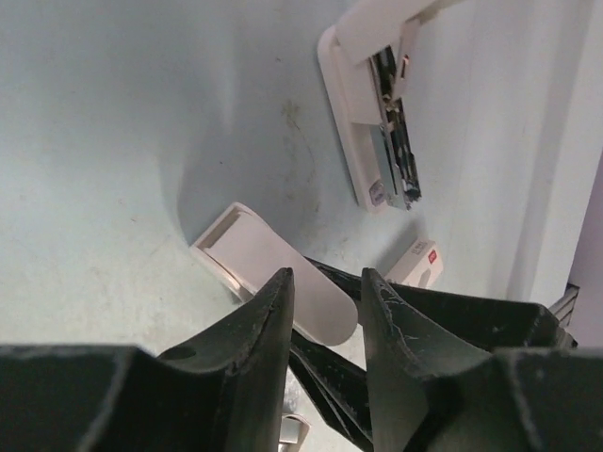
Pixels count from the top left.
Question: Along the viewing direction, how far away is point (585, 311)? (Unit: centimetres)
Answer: 69.2 cm

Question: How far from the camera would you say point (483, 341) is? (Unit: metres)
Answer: 0.139 m

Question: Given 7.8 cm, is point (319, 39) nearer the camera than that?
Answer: no

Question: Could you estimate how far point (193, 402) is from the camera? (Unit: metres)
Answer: 0.049 m

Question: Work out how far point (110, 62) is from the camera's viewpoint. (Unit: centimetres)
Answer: 13.7 cm

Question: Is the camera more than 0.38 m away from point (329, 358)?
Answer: no

